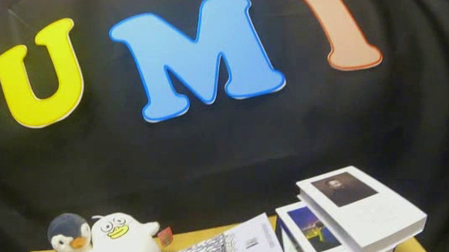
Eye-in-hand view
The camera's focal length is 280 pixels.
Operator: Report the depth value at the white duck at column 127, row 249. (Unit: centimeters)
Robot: 49.8
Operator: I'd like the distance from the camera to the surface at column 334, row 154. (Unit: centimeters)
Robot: 69.2
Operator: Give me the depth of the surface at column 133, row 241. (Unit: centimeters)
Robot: 51.9
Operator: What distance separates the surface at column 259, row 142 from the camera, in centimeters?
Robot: 68.6
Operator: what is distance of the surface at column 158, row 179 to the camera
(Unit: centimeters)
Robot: 70.4
